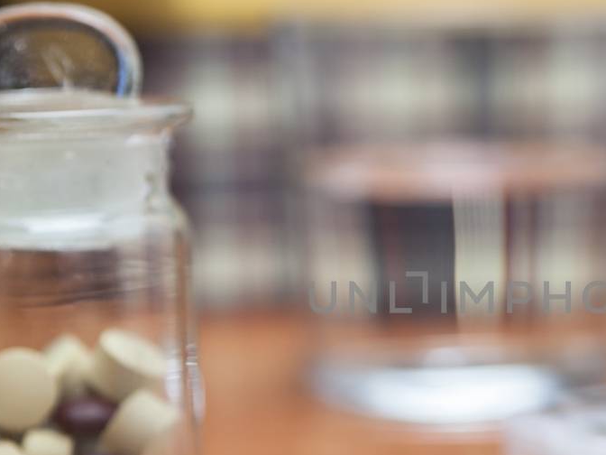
**Question:** Camera-to-glass jar lid at column 41, row 78 range?
a: 56 centimetres
b: 36 centimetres
**Answer:** b

**Question:** Find the depth of the glass jar at column 50, row 326.
a: 21 centimetres
b: 36 centimetres
c: 13 centimetres
**Answer:** b

**Question:** What's the distance from my viewpoint to the blurred glass of water at column 466, row 208?
a: 49 centimetres
b: 27 centimetres
**Answer:** a

**Question:** Does point column 593, row 344 or point column 237, row 19 sit farther from the camera?
a: point column 237, row 19
b: point column 593, row 344
**Answer:** a

**Question:** Could you check which is nearer to the camera, point column 495, row 116 or point column 137, row 426?
a: point column 495, row 116
b: point column 137, row 426
**Answer:** b

**Question:** What is the distance between the blurred glass of water at column 466, row 208 and point column 237, row 19, measured point to point?
a: 7 centimetres
b: 10 centimetres
c: 15 centimetres
**Answer:** c

**Question:** distance the glass jar at column 50, row 326 and the glass jar lid at column 41, row 78
Report lengths in centimetres. A rough figure will do.
**Answer:** 4 centimetres.

